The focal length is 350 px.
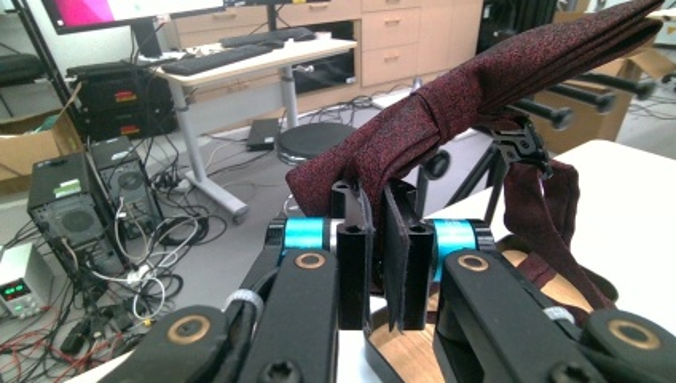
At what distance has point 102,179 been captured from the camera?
128.6 cm

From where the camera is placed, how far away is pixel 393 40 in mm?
2864

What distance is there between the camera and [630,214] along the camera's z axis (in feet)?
1.335

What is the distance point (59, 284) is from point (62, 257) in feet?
0.789

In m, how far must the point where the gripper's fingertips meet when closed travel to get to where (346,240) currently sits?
0.033

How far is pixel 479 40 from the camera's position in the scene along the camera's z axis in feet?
10.909

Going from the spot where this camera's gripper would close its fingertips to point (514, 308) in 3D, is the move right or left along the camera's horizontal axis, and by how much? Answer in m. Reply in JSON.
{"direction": "right", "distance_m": 0.019}

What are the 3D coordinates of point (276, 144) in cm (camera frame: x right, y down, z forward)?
(-20.8, -15.9, 117.0)

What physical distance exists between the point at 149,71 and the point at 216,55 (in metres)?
0.250

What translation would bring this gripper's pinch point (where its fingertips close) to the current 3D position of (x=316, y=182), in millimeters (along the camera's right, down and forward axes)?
(-17, -10, 0)

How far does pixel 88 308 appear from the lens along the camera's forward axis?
1116mm

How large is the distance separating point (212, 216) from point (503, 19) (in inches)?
117.19

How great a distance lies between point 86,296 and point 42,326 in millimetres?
155

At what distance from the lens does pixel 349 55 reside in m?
2.809

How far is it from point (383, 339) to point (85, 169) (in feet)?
4.444

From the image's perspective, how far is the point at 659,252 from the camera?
353 millimetres

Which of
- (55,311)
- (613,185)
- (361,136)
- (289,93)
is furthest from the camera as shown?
(289,93)

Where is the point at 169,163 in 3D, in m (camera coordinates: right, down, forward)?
(-0.996, -0.166, 2.040)

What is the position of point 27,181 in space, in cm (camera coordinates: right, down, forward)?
(-164.1, -5.6, 181.5)

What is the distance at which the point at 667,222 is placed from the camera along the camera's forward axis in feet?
1.289

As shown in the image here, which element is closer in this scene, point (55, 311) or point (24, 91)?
point (55, 311)

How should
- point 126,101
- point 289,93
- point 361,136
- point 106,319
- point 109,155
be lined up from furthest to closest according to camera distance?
point 126,101 → point 289,93 → point 109,155 → point 106,319 → point 361,136

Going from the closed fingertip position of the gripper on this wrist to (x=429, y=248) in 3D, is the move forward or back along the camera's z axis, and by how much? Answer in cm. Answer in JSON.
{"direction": "back", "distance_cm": 3.4}

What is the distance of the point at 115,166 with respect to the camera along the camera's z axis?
1295 mm

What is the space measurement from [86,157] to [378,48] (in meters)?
2.235

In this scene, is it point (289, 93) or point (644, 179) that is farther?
point (289, 93)

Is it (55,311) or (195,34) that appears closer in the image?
(55,311)
